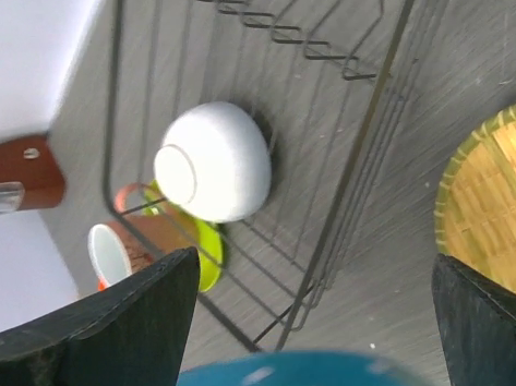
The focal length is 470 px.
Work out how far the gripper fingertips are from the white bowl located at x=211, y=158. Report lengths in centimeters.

Approximately 27.9 cm.

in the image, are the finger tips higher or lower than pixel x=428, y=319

The finger tips are higher in the image.

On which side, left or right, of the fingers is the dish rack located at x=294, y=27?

Hmm, left.

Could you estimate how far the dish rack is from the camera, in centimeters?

I'd say 40.9 cm.

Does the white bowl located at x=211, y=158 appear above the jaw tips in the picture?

Yes.

